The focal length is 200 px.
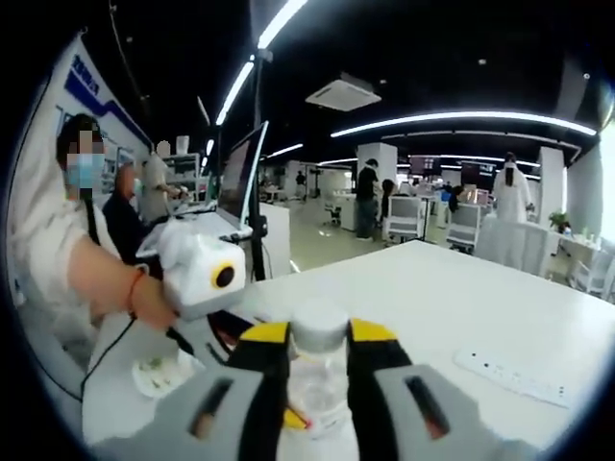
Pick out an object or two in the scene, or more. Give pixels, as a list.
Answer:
- small dish [158, 372]
- white power strip [510, 376]

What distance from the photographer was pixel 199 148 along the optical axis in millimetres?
4117

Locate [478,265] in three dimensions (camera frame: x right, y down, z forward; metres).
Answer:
(0.596, 0.120, 0.560)

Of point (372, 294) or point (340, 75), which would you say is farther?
point (340, 75)

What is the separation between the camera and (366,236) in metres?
3.64

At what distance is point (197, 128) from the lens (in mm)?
3777

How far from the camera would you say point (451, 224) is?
7.074 feet

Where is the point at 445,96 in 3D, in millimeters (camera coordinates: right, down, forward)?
(2148, -2283, 2252)

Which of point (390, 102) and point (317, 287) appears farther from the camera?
point (390, 102)

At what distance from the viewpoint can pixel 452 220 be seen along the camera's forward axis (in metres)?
2.14

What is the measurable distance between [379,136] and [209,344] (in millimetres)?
6042

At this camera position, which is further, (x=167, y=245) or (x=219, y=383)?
(x=167, y=245)

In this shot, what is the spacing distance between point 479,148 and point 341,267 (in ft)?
19.62

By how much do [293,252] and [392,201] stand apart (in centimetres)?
159.1

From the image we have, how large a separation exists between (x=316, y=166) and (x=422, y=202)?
3601 millimetres

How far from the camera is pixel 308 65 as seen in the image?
2086mm

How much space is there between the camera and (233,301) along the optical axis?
0.18m

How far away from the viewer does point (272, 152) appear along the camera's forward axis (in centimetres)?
519.4
